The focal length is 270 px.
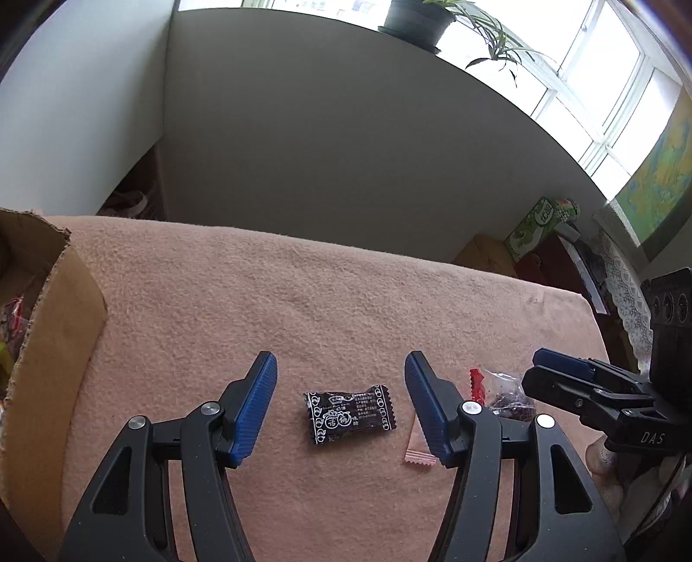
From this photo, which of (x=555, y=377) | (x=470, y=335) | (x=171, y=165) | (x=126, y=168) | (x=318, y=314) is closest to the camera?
(x=555, y=377)

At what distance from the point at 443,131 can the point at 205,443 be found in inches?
26.73

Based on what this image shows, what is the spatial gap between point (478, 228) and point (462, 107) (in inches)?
16.78

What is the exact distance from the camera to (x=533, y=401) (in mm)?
142

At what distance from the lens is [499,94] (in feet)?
1.374

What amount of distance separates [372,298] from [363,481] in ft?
0.401

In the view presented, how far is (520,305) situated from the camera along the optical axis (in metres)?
0.245

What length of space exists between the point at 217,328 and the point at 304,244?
0.294 ft

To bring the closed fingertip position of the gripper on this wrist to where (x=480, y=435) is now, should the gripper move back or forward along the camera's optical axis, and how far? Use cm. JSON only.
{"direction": "back", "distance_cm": 7.0}

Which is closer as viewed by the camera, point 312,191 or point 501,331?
point 501,331

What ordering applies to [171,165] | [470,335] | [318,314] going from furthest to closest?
[171,165] → [470,335] → [318,314]

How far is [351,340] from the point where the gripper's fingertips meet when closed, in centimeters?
3.4

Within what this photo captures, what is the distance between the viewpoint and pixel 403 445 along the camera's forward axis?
133 millimetres

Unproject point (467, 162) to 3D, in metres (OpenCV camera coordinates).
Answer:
(0.333, -0.326, 0.587)

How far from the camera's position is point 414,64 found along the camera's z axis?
388 millimetres

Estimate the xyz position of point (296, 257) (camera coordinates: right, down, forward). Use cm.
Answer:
(-3.2, -2.1, 18.8)

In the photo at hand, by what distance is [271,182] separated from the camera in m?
0.608

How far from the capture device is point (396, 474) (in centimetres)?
12.1

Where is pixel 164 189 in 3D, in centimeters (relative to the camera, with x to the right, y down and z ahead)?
(-47.8, -26.5, 57.0)

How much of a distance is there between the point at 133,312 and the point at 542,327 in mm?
377

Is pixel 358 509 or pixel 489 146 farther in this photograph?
pixel 489 146

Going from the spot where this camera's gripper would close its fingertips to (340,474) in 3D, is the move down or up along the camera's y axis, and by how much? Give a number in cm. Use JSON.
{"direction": "down", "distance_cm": 6.4}

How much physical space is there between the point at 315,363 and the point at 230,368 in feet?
0.158

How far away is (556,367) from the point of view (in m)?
0.157

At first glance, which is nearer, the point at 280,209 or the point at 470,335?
the point at 470,335

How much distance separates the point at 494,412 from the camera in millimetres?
140

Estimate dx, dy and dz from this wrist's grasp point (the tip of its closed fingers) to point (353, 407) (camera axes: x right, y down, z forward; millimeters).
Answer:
(7, 30, 1)
